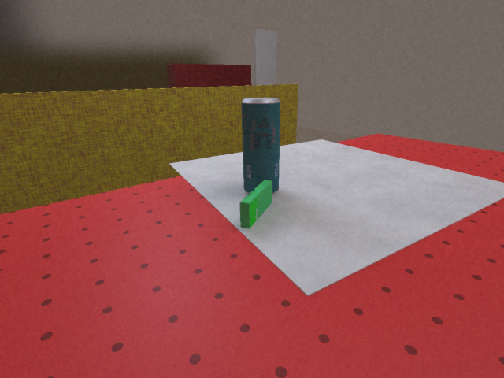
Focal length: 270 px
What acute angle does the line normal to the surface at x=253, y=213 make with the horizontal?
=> 0°
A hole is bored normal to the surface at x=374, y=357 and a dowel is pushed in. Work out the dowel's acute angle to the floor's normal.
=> 0°
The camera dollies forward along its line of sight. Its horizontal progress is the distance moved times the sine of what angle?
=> 68°
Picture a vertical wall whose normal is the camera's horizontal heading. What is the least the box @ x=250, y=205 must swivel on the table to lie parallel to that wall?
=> 67°
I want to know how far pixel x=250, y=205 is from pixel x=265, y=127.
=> 11.4 centimeters
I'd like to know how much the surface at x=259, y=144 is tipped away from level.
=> 90°
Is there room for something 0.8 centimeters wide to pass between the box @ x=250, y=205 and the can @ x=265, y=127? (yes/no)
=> yes
